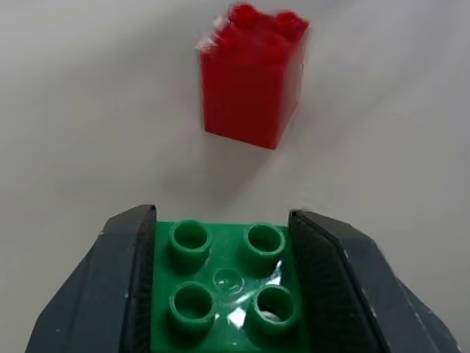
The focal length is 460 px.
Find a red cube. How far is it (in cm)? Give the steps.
Pixel: (252, 55)
Opposite edges: (237, 139), (258, 12)
Apparent span = sqrt((258 - 237)**2 + (139 - 12)**2) = 129 px
Physical span ~ 4.5 cm
Distance from the camera = focal length * physical span / apparent span = 460 * 4.5 / 129 = 16.0 cm
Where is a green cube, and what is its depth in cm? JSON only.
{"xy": [229, 337], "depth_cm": 8.0}
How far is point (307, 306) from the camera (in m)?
0.084
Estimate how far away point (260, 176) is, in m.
0.161
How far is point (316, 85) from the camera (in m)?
0.187
